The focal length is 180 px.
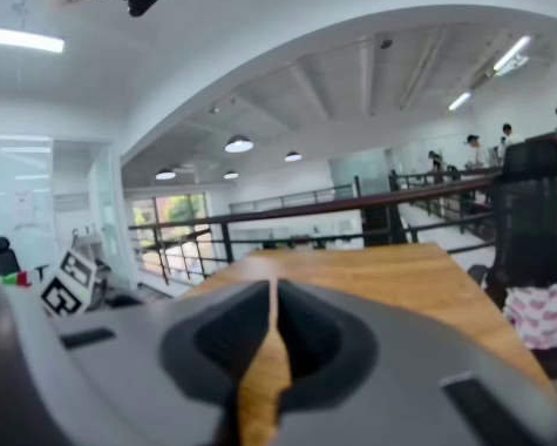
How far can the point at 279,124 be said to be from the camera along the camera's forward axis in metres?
5.50

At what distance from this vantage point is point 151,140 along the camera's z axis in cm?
195.8

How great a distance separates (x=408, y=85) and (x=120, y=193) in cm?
732.2

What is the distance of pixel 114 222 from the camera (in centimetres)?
219.4

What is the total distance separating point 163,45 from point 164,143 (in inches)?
165.82

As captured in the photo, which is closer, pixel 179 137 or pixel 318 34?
pixel 318 34

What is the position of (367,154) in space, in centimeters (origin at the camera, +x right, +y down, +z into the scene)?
(341.1, -251.1, 596.5)

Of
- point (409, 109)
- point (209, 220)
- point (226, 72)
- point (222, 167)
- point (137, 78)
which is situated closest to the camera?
point (226, 72)

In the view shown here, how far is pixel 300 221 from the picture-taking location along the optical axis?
7.23m

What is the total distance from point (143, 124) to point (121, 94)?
4.383 ft

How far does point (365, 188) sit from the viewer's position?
6.28 m

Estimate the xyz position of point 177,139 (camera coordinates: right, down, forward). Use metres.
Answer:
(-3.411, -2.735, 4.987)

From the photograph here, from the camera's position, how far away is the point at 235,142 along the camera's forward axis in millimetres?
3073

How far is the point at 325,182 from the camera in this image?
21.728 ft

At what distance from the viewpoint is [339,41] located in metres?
0.86

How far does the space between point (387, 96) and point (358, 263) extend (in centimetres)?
628.8

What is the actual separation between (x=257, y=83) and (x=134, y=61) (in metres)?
2.61

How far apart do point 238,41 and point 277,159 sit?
610.3 centimetres

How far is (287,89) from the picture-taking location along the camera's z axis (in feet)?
12.36

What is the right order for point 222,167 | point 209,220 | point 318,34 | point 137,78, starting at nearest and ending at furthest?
point 318,34 < point 209,220 < point 137,78 < point 222,167

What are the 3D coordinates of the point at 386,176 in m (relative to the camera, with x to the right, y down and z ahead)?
(4.046, -1.620, 5.872)

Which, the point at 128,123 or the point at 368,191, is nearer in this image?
the point at 128,123

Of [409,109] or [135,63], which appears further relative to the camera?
[409,109]
